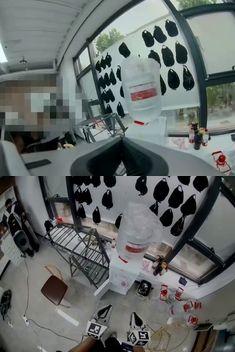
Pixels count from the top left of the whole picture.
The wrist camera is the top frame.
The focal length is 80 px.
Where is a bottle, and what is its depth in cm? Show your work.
Position in the image: (142, 88)
Edges: (139, 57), (143, 123)
Apparent size = sqrt((143 - 139)^2 + (123 - 57)^2) = 66 px
Physical size ≈ 44.8 cm
Distance = focal length * physical size / apparent size = 80 * 44.8 / 66 = 54.3 cm
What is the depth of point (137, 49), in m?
1.031
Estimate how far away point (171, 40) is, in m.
0.753
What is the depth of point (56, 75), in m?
2.484
